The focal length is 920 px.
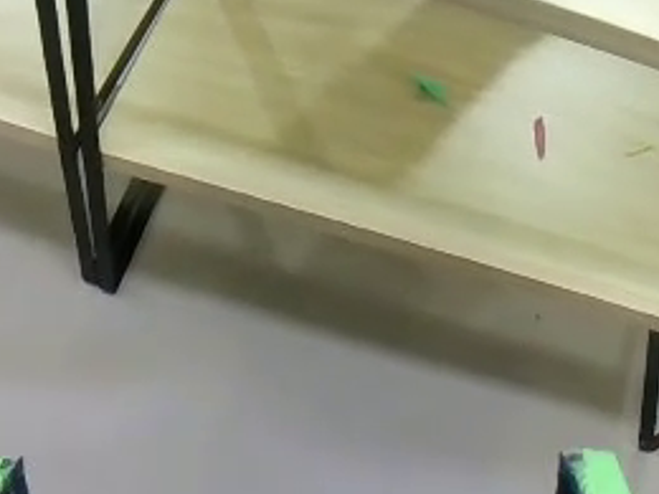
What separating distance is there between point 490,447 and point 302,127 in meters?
0.251

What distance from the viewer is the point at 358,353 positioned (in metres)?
0.618

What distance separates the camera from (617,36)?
1.096 feet

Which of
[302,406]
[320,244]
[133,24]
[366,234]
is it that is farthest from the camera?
[320,244]

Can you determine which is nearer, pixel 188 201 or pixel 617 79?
pixel 617 79

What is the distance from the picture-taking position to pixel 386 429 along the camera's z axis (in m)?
0.594

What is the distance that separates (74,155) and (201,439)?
0.203 metres

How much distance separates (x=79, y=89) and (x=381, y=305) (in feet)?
0.937

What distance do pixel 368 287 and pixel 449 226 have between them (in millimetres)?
165

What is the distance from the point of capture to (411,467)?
0.582m

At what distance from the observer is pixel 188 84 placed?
1.690 feet

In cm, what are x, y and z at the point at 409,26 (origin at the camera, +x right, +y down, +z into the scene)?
(5.1, -13.8, 56.3)

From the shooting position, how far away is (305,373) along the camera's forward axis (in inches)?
23.85

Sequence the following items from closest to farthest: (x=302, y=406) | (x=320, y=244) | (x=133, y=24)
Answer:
1. (x=133, y=24)
2. (x=302, y=406)
3. (x=320, y=244)

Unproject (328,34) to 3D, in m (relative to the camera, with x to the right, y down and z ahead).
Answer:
(0.000, -0.131, 0.551)

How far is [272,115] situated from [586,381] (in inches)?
11.78

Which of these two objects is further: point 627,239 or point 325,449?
point 325,449

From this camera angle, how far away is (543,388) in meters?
0.624

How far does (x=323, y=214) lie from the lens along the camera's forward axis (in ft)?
1.580

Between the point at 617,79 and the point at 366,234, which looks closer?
the point at 366,234

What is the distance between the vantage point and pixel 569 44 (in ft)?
1.887

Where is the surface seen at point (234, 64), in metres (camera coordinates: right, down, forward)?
(-0.055, -0.107, 0.527)

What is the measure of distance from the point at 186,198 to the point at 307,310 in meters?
0.124
